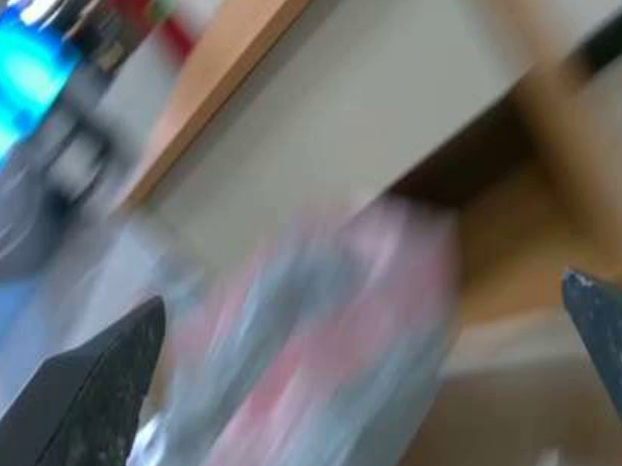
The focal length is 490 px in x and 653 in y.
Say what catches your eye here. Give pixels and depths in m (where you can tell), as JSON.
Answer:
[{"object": "blurred bag", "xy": [307, 409]}, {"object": "table", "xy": [408, 77], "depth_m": 0.434}]

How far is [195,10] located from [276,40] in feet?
1.392

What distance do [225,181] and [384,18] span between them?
8.35 inches

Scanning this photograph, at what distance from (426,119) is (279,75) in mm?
139

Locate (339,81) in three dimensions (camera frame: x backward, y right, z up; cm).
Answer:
(-44.5, 2.6, 10.3)

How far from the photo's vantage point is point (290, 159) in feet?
1.642

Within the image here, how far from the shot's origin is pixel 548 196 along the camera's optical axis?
2.004 ft

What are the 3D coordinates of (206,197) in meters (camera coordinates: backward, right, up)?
(-0.541, -0.113, 0.029)

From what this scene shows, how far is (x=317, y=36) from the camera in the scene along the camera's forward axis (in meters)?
0.423

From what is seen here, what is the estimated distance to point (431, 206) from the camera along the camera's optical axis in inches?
30.36

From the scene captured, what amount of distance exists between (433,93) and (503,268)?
25.2 cm

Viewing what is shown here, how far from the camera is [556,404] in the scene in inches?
21.49

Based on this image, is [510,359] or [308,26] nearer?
[308,26]

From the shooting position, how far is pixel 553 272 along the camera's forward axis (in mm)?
553

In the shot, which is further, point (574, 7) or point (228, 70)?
point (574, 7)

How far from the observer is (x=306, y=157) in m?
0.497

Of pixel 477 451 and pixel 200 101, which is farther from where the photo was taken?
pixel 477 451

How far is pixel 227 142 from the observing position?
0.495m
